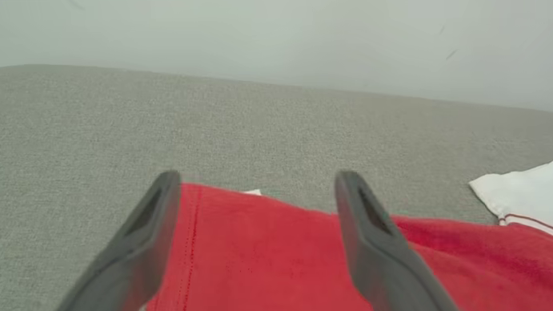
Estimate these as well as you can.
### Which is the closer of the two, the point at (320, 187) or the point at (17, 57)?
the point at (320, 187)

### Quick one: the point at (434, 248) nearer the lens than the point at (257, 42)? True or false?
true

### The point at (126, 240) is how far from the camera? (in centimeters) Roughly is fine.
8 centimeters

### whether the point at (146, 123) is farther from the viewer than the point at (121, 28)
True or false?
false

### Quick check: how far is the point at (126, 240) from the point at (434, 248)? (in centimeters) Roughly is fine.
25 centimeters

